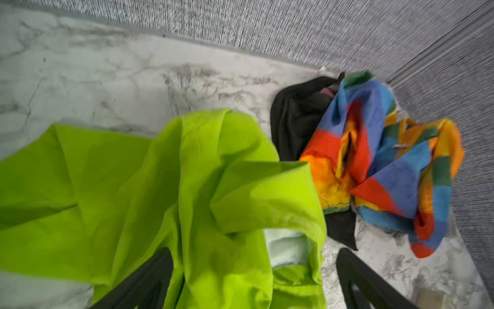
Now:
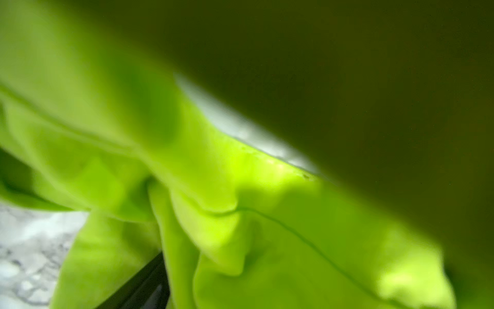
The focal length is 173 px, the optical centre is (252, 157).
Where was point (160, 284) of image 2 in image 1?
on the gripper
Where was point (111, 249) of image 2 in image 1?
[125, 201]
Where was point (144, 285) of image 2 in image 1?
on the gripper
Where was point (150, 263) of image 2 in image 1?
on the gripper
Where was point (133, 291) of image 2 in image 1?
on the gripper
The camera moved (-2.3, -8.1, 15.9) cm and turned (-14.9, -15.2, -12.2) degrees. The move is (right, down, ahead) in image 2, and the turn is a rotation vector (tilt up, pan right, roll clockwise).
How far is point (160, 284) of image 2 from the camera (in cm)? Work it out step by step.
Match in image 1: it moves with the camera, so can't triangulate
Estimated depth: about 7.9 cm
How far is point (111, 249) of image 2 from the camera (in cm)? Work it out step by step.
Match in image 1: (125, 201)
Lens distortion: small, but non-square pixels can throw off triangulation
Estimated depth: about 8.8 cm
